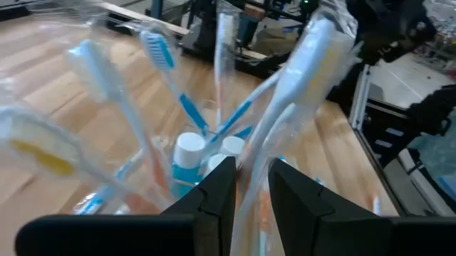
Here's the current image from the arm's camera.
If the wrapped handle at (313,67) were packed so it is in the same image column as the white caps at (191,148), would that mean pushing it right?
no
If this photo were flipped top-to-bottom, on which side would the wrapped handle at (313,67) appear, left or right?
right
